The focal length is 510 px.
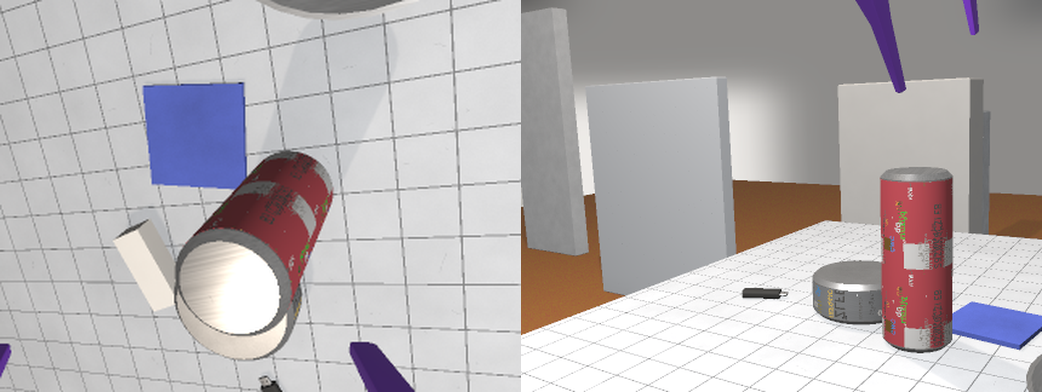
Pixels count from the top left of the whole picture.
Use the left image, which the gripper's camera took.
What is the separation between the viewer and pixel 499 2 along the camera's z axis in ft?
0.939

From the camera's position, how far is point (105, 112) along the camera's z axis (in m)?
0.358

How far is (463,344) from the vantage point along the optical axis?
1.156ft

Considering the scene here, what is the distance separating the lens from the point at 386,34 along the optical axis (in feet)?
0.991

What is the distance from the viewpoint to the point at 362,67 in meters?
0.310

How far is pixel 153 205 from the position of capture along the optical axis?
0.374 metres
